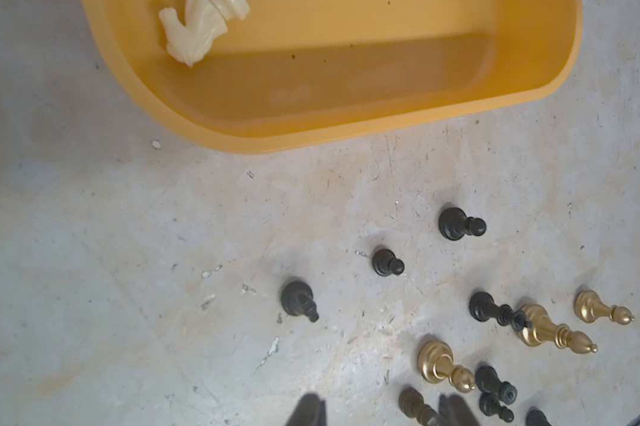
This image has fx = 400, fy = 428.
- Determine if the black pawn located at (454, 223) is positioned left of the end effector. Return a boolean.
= False
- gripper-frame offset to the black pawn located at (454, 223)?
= Right 5.7 cm / down 5.5 cm / forward 15.7 cm
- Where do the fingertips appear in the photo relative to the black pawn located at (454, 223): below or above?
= Below
